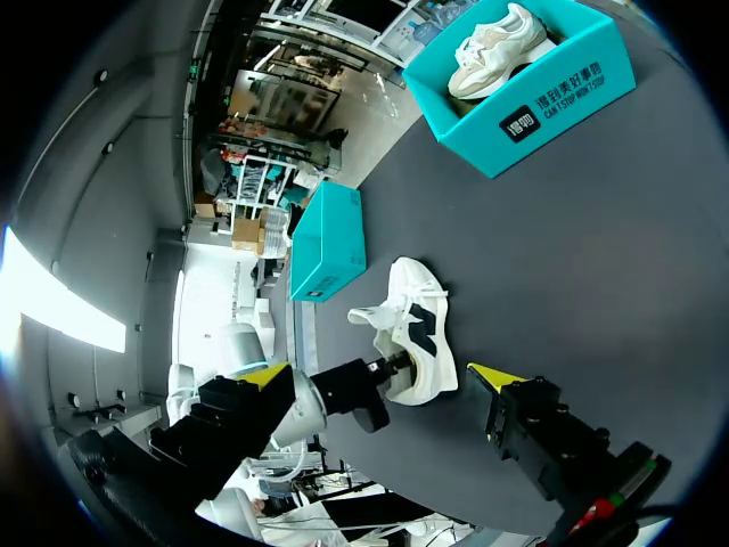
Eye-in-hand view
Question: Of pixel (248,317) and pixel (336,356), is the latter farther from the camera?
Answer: no

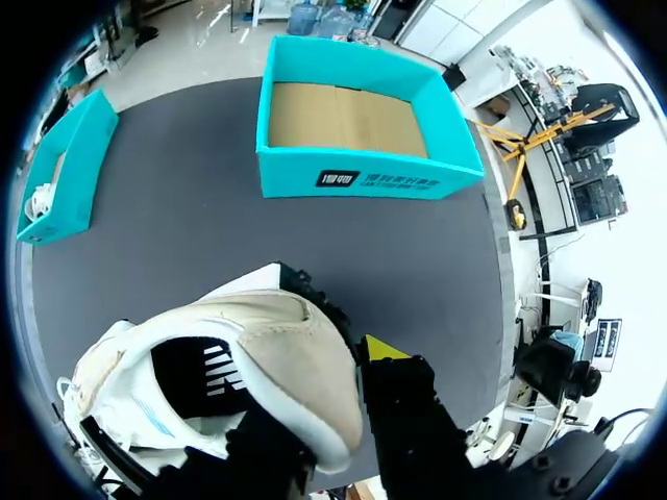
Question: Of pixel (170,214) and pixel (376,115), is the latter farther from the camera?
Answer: yes

